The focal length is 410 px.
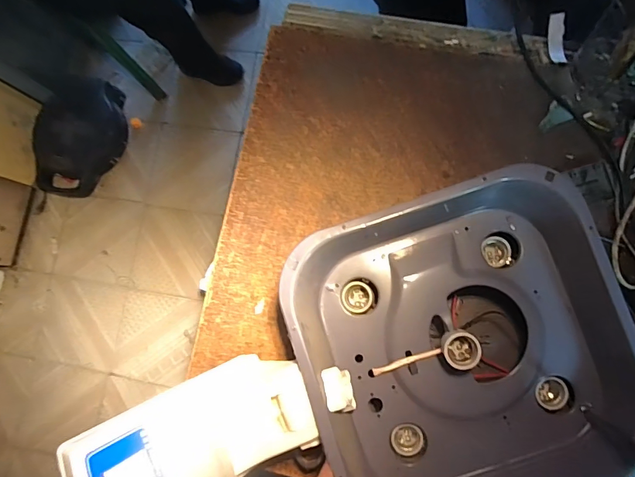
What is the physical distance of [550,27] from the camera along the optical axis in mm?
549

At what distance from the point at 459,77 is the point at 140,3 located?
1.097 metres

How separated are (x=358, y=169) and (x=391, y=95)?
4.29 inches

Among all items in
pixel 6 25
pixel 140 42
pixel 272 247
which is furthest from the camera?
pixel 140 42

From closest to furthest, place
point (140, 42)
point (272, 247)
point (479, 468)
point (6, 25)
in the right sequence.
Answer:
point (479, 468), point (272, 247), point (6, 25), point (140, 42)

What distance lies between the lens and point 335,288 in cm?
46.9

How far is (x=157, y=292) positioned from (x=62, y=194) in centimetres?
47.1

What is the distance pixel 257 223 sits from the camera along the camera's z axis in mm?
564

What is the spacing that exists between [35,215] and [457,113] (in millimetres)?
1465

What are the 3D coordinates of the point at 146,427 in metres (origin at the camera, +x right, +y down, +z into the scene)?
(-0.162, 0.182, 0.400)

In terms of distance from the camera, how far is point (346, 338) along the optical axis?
460 millimetres

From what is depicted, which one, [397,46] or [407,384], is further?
[397,46]

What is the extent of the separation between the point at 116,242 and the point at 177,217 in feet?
0.783

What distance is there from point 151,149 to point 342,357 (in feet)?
4.162

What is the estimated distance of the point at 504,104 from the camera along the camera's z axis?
534 mm

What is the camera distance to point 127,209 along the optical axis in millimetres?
1457

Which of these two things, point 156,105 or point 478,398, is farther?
point 156,105

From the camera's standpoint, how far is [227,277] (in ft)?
1.840

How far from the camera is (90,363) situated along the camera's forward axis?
53.73 inches

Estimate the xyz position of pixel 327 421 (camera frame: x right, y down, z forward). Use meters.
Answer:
(0.011, 0.181, 0.396)

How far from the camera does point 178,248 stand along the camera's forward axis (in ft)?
4.547

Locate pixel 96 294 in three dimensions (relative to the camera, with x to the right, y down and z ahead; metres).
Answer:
(-0.722, 0.189, 1.417)

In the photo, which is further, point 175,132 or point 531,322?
point 175,132
